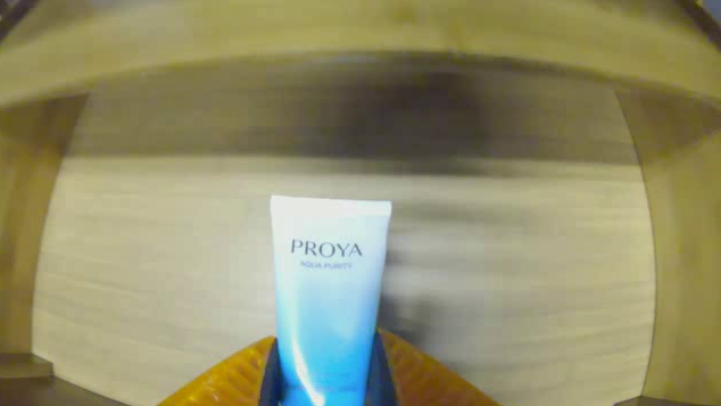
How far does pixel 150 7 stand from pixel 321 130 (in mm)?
144

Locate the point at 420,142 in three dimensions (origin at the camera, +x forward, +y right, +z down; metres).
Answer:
(0.235, 0.039, -0.045)

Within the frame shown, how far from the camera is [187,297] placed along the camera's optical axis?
20.3cm

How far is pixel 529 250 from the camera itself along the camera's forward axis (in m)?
0.205

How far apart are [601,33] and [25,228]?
39.9 cm

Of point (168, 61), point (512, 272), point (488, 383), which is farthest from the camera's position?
point (512, 272)

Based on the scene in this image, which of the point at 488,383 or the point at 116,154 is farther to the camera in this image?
the point at 116,154

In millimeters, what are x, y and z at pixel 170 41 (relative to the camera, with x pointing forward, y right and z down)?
(124, -78, -78)

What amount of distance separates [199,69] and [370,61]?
0.213 ft

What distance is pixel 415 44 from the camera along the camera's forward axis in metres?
0.116

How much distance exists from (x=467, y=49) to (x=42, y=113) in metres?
0.312

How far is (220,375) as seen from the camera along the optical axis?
0.344ft

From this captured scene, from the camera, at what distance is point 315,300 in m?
0.121

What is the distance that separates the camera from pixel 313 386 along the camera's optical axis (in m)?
0.118

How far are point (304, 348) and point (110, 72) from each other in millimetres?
152

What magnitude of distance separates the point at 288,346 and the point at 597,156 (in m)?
0.242

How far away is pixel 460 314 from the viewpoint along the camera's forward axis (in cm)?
19.4

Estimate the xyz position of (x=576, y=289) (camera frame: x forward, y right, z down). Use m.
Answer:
(0.194, 0.136, 0.062)

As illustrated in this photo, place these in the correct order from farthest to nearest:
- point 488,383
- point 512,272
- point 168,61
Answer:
point 512,272, point 488,383, point 168,61

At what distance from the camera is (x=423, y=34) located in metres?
0.118

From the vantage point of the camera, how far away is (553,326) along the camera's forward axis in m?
0.187

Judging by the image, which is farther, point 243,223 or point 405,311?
point 243,223

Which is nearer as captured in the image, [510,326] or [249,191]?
[510,326]
